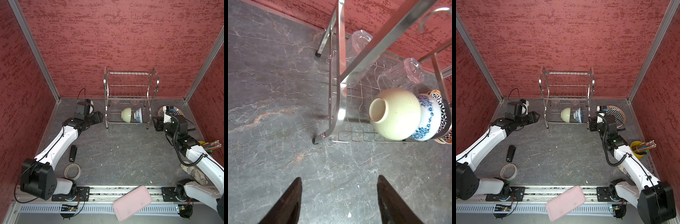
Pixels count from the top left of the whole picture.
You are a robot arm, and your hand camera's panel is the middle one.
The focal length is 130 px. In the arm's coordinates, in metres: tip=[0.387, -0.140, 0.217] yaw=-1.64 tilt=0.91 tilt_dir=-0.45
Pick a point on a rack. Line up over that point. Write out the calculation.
Rack: at (339, 77)
Spot straight below the gripper: (295, 170)
Error right in the image ≈ 0.024 m
Error up in the image ≈ 0.124 m
Image right, in the arm's axes = (cos(yaw), sin(yaw)) = (cos(-1.64), sin(-1.64)) = (-0.069, -0.998)
Image up, in the arm's axes = (-sin(yaw), cos(yaw)) = (0.998, -0.069)
Move = error right * image right + error up * image up = 0.024 * (-0.069, -0.998) + 0.124 * (0.998, -0.069) = (0.122, -0.033) m
New position = tip + move = (0.387, -0.140) + (0.122, -0.033) = (0.509, -0.173) m
Distance to move = sqrt(0.122^2 + (-0.033)^2) = 0.126 m
Lined up before the move (within 0.02 m)? 0.126 >= 0.02, so no
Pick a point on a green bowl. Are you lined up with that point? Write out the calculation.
Green bowl: at (394, 114)
Spot straight below the gripper: (295, 170)
Error right in the image ≈ 0.156 m
Error up in the image ≈ 0.097 m
Image right, in the arm's axes = (cos(yaw), sin(yaw)) = (cos(-1.64), sin(-1.64)) = (-0.069, -0.998)
Image up, in the arm's axes = (-sin(yaw), cos(yaw)) = (0.998, -0.069)
Move = error right * image right + error up * image up = 0.156 * (-0.069, -0.998) + 0.097 * (0.998, -0.069) = (0.086, -0.162) m
New position = tip + move = (0.387, -0.140) + (0.086, -0.162) = (0.473, -0.302) m
Distance to move = sqrt(0.086^2 + (-0.162)^2) = 0.183 m
Lined up (within 0.02 m)? 0.183 >= 0.02, so no
